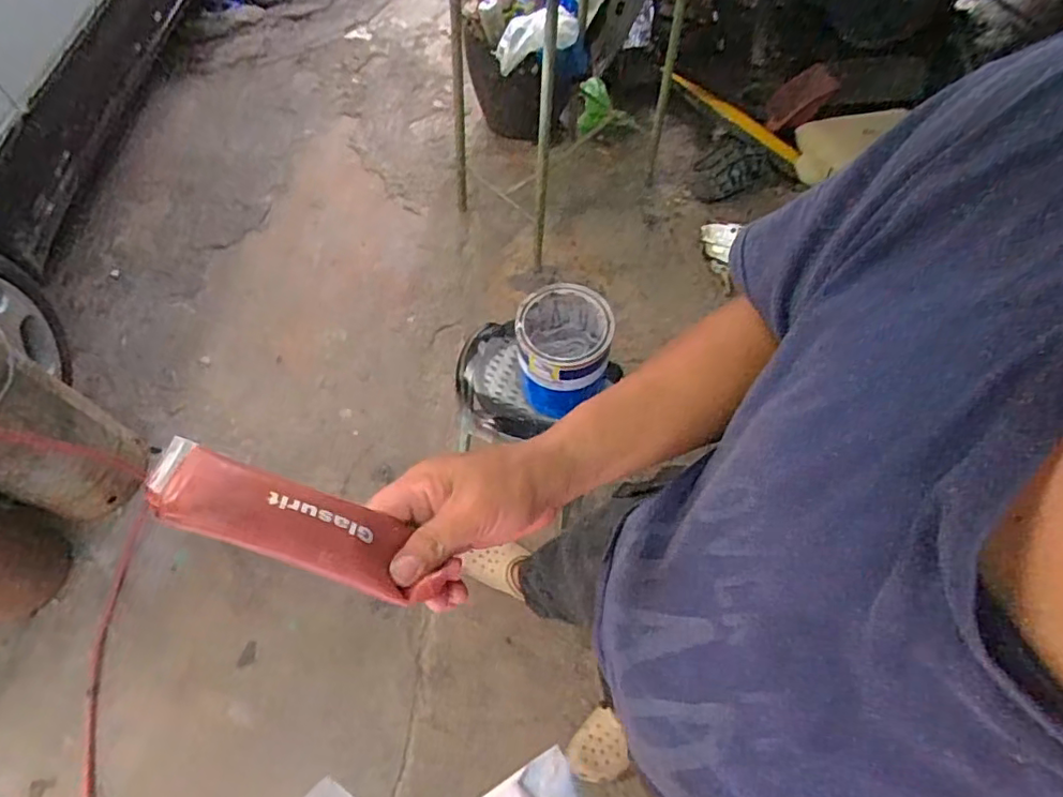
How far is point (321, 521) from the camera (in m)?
0.32
